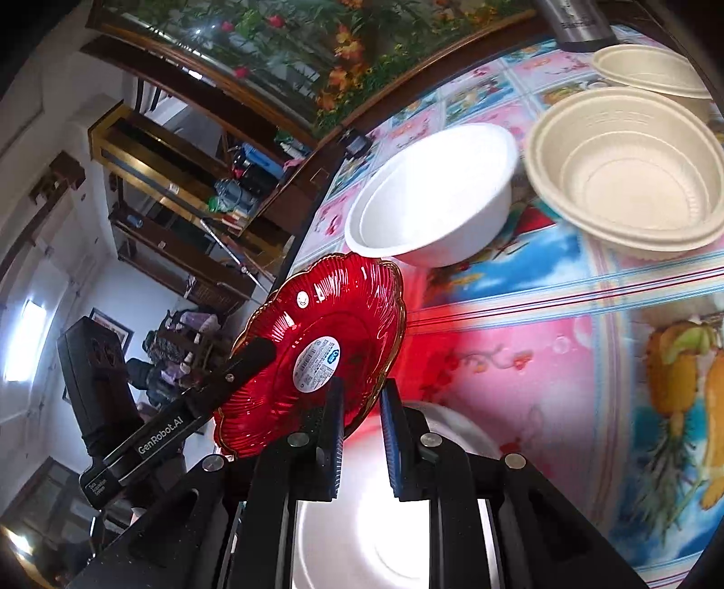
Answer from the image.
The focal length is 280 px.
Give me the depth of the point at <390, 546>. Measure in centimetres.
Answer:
Roughly 12.1cm.
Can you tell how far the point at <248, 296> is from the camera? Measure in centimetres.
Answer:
I'd estimate 351.4cm.
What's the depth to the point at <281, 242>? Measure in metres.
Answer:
Its depth is about 2.221m.
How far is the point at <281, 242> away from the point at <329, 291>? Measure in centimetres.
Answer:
approx 218.2cm
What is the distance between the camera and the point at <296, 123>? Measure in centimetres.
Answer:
Maybe 123.8cm.
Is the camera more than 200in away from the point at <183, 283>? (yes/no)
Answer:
no
